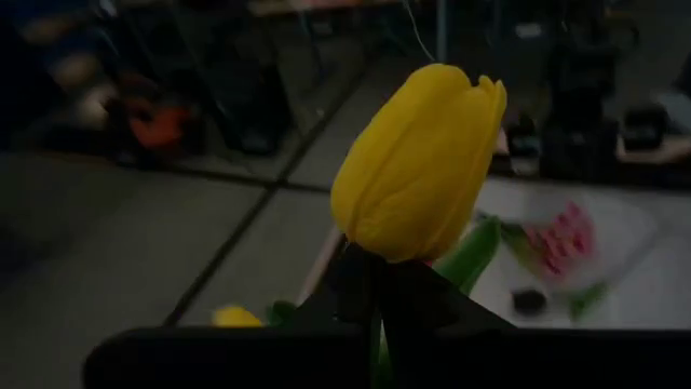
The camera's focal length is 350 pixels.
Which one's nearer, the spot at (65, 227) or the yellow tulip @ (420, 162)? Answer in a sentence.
The yellow tulip @ (420, 162) is in front.
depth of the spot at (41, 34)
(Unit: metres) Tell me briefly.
Estimated at 3.79 m.
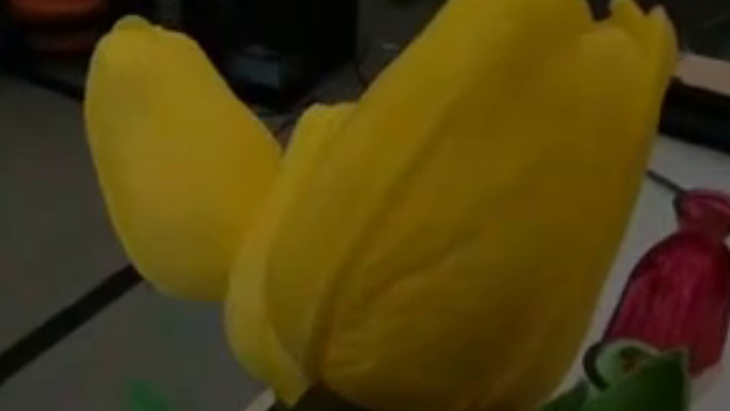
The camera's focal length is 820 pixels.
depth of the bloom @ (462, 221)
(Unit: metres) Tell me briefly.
Estimated at 0.09 m.
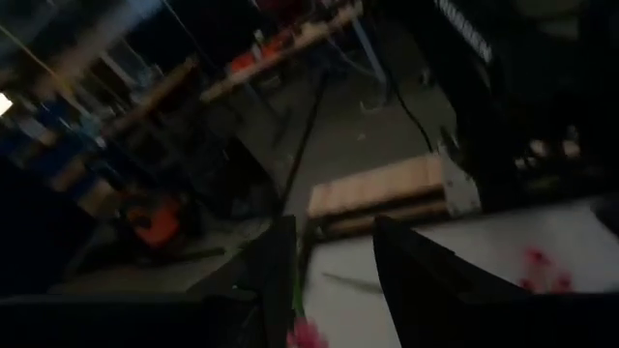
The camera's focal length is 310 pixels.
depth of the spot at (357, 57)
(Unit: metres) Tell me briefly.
Estimated at 3.29 m.
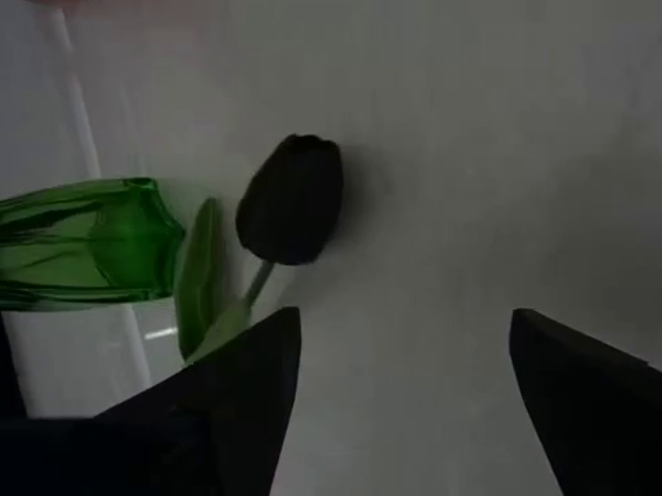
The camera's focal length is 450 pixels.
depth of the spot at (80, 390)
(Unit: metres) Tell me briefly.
Estimated at 0.29 m.
